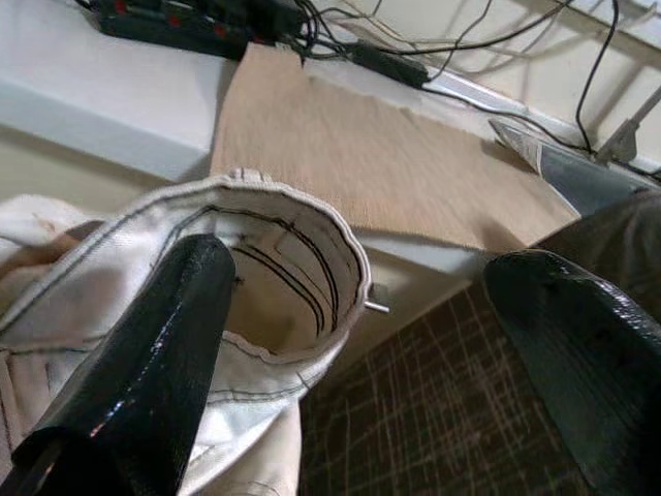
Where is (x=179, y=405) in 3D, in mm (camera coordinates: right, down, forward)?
(-24, 26, 67)

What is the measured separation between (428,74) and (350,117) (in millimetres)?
320

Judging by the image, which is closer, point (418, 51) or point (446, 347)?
point (446, 347)

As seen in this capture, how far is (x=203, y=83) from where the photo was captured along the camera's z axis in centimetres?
39.9

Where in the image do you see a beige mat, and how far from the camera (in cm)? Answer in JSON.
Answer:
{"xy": [362, 155], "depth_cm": 39.9}

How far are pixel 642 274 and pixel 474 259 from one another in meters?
0.121

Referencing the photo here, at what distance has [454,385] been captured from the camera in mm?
314

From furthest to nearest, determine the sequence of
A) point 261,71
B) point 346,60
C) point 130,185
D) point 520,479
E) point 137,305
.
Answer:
point 346,60, point 261,71, point 130,185, point 520,479, point 137,305

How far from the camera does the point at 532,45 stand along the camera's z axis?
0.744 metres

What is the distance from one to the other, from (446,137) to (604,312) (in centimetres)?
51.6

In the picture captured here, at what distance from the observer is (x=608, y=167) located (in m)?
0.816

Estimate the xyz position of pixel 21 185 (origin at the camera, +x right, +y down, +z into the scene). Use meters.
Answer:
(-0.232, -0.043, 0.313)

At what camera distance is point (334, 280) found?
16.3cm

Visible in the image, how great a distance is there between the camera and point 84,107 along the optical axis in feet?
0.960

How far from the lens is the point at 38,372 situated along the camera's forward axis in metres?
0.131

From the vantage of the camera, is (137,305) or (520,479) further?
(520,479)

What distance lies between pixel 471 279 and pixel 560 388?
30.5 cm

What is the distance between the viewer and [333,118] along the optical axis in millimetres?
439
